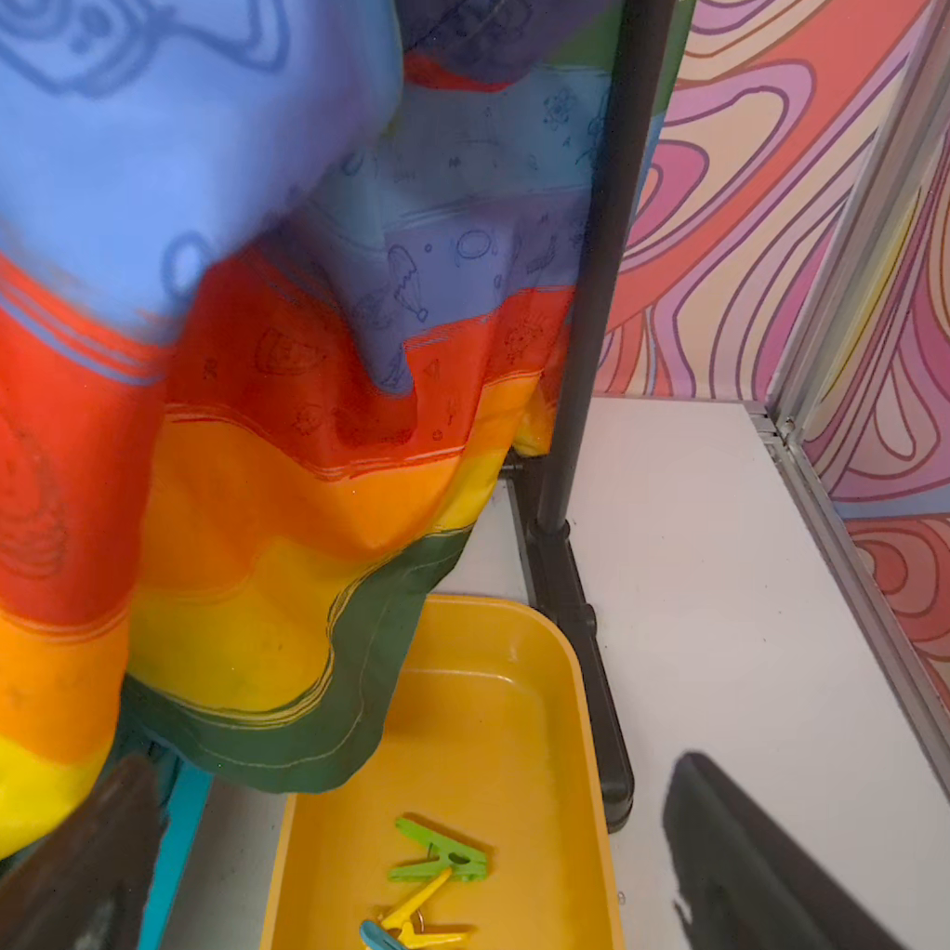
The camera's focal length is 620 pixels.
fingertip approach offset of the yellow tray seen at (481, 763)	21.1 centimetres
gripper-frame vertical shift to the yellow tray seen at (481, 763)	down 27.0 centimetres
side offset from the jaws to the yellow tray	right 4.3 centimetres
